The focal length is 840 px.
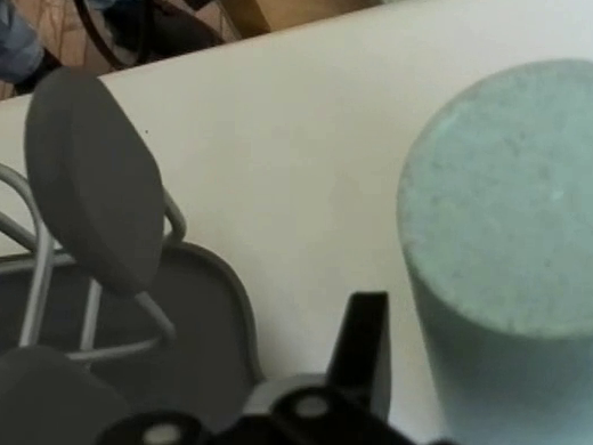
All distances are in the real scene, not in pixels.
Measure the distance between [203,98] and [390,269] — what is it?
0.372ft

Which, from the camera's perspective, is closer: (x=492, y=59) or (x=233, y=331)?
(x=233, y=331)

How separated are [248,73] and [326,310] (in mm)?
111

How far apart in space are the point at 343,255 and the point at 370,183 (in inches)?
1.15

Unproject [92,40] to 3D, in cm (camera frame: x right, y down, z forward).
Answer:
(-34.5, -31.8, 156.1)

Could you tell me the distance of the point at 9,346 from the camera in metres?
0.266

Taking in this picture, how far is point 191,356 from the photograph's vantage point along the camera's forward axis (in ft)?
0.885

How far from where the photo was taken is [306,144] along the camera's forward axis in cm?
32.0

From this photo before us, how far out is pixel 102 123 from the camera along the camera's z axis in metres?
0.188

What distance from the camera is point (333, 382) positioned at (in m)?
0.126

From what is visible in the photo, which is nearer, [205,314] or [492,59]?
[205,314]

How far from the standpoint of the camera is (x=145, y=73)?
36.3 cm

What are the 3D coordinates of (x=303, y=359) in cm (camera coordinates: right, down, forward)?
(0.3, 4.5, 28.0)

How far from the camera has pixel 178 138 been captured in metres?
0.342

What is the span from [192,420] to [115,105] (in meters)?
0.097

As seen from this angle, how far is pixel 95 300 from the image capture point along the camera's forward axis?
26.9 cm

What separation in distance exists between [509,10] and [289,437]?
247mm

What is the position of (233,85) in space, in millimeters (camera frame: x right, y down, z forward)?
(-24, -55, 345)

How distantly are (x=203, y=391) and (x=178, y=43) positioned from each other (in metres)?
1.290

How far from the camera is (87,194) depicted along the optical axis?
178 mm
